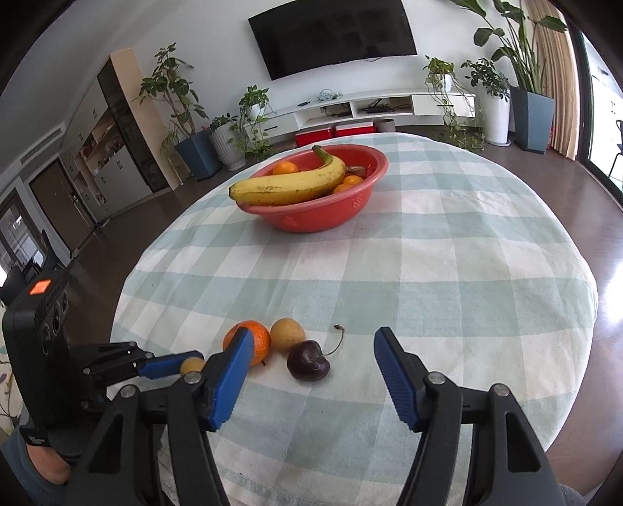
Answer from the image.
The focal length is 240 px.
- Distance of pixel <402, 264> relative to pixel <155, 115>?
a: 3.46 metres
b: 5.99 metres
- a: 3.46 metres
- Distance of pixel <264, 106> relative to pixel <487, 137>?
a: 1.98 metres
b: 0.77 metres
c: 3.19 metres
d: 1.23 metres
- a: 1.98 metres
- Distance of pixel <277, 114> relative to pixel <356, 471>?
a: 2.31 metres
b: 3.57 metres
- a: 2.31 metres
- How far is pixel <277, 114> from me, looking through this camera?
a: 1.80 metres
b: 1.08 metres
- a: 1.80 metres
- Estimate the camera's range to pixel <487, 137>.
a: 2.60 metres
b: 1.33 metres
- b: 1.33 metres
